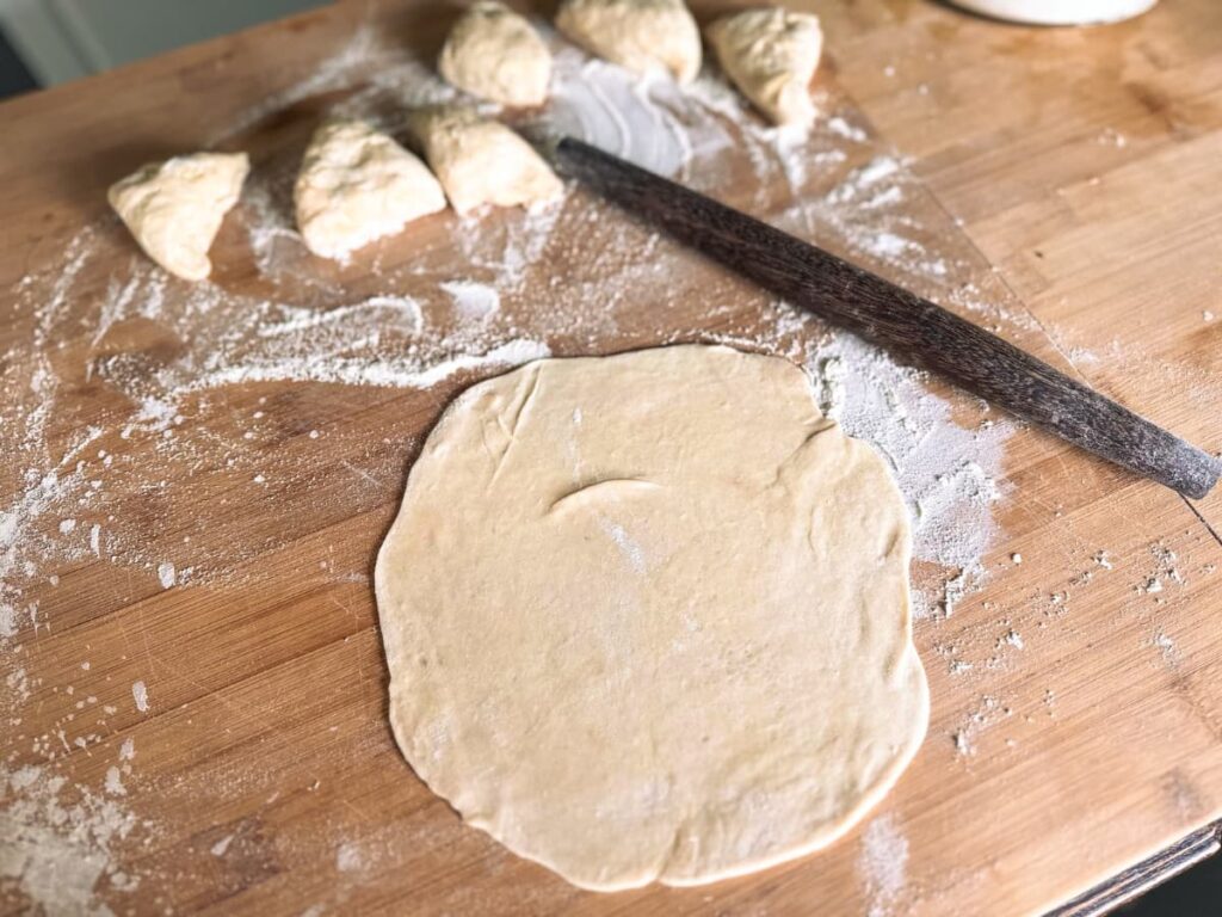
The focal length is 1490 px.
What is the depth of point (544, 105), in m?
0.71
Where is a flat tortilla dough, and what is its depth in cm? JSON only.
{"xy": [649, 615], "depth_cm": 56.4}
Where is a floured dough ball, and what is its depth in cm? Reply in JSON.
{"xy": [359, 189], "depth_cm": 65.0}
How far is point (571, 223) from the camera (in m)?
0.67
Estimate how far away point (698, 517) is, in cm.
58.3
